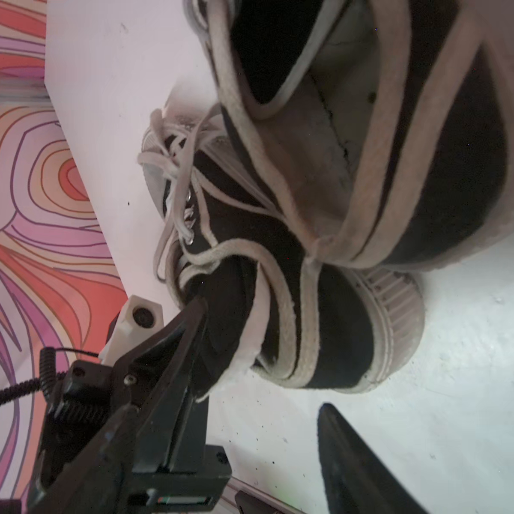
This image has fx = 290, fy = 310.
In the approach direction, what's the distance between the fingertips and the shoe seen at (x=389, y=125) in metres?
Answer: approximately 0.026 metres
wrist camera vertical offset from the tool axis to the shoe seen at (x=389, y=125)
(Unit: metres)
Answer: up by 0.083 metres
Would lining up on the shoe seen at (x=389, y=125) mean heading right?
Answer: yes
